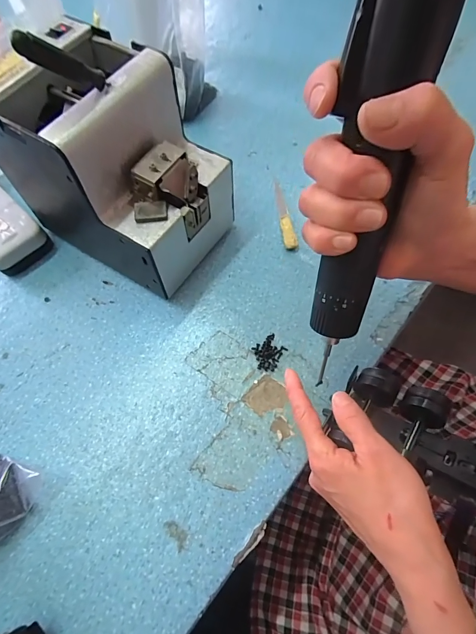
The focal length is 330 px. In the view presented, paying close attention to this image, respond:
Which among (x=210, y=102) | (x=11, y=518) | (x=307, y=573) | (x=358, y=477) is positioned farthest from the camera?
(x=210, y=102)

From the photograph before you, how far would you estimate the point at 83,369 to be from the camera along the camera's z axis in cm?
31.5

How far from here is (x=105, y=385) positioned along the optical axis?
307 millimetres

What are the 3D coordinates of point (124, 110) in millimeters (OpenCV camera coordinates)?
(-88, -152, 280)

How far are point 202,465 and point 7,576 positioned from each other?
0.173 m

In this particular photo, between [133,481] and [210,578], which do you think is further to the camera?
[133,481]

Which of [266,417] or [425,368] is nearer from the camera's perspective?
[266,417]

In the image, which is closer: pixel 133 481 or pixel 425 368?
pixel 133 481

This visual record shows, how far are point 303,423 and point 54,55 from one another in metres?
0.300

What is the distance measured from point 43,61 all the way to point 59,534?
337mm

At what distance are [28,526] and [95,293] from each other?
22.7 cm

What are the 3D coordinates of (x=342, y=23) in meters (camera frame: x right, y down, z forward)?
(0.162, -0.447, 0.605)

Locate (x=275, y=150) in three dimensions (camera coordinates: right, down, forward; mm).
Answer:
(46, -203, 462)

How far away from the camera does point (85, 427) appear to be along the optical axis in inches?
11.25

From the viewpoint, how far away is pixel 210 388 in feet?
0.998

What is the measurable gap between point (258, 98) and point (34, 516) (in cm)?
56.5

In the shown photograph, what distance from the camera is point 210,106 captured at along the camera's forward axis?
1.664 ft

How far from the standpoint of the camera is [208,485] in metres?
0.259

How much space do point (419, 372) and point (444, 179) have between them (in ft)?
1.039

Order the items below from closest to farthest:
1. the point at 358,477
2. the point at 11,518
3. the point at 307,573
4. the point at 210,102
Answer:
the point at 358,477
the point at 11,518
the point at 307,573
the point at 210,102

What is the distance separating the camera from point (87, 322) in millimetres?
341

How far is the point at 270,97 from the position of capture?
0.515 metres

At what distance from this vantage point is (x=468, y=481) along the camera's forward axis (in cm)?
22.2
